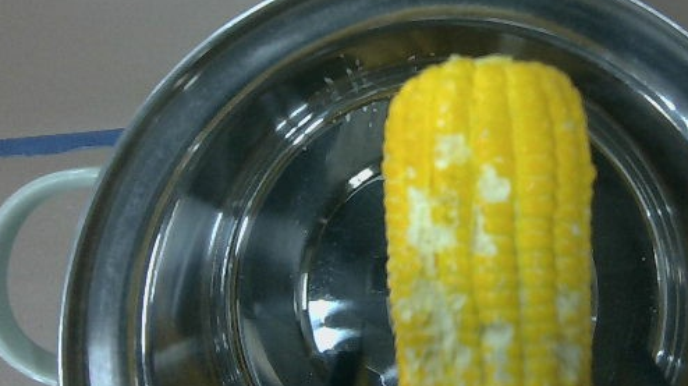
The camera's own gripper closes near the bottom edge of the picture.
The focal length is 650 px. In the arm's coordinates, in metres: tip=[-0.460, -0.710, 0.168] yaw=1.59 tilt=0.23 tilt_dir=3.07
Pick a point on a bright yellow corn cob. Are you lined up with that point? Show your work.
Bright yellow corn cob: at (490, 276)
Where the gripper would land: (488, 382)
Offset right in the image ≈ 0.001 m
Offset up in the image ≈ 0.026 m
Image right, in the arm's axes = (cos(yaw), sin(yaw)) = (cos(1.59), sin(1.59)) = (-0.019, 1.000)
Image up, in the arm's axes = (-sin(yaw), cos(yaw)) = (-1.000, -0.019)
Move = offset right × image right + offset up × image up = 0.001 × (-0.019, 1.000) + 0.026 × (-1.000, -0.019) = (-0.026, 0.001) m
Target = tip + move = (-0.460, -0.710) + (-0.026, 0.001) = (-0.486, -0.709) m
Length of the move = √((-0.026)² + 0.001²) = 0.026 m
Lined up (within 0.02 m)? 0.026 ≥ 0.02, so no
